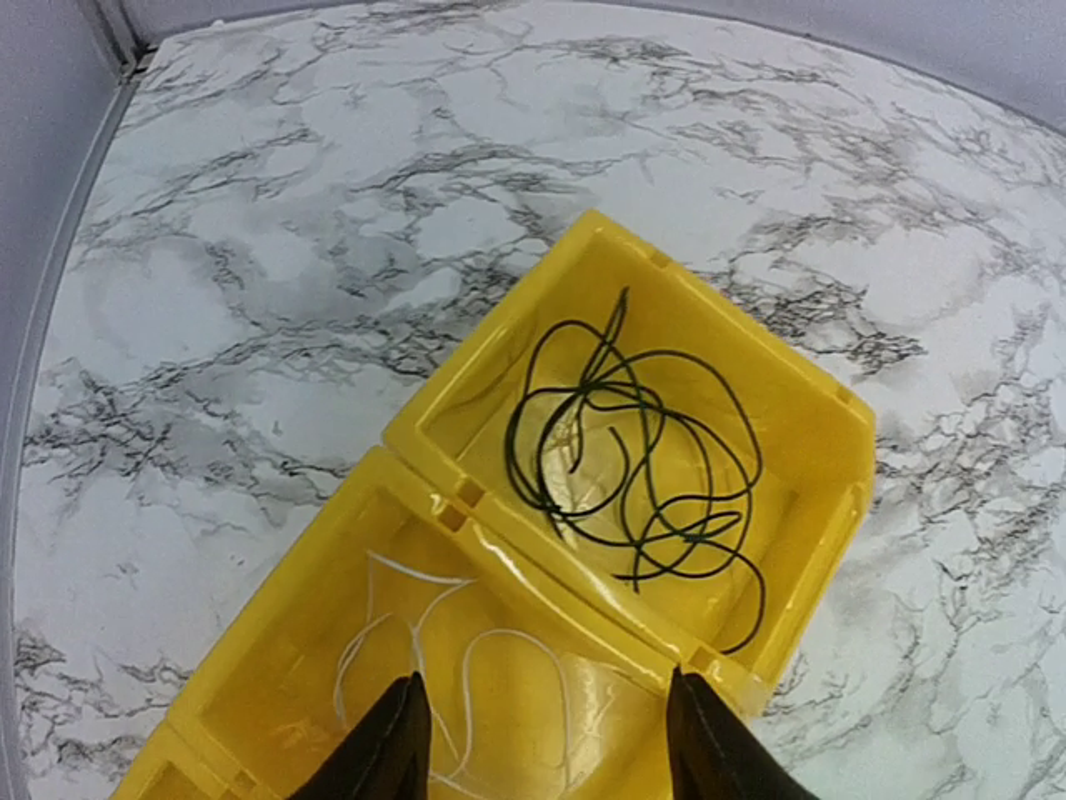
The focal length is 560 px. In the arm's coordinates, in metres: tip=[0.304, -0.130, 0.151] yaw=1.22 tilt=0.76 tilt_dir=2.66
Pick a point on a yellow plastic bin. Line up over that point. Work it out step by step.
Yellow plastic bin: pixel (811, 425)
Spot straight below the gripper: (509, 641)
Gap right in the image ≈ 0.119 m
Gap up in the image ≈ 0.081 m
Image right, in the arm's axes = (cos(yaw), sin(yaw)) = (cos(1.22), sin(1.22)) = (0.344, 0.939)
Image up, in the arm's axes = (-sin(yaw), cos(yaw)) = (-0.939, 0.344)
Move = gap right × image right + gap up × image up = 0.119 × (0.344, 0.939) + 0.081 × (-0.939, 0.344) = (-0.035, 0.140) m
New position = tip + move = (0.304, -0.130) + (-0.035, 0.140) = (0.269, 0.010) m
Length of the move = √((-0.035)² + 0.140²) = 0.144 m
Lined up already (within 0.02 m)? 0.144 ≥ 0.02, so no
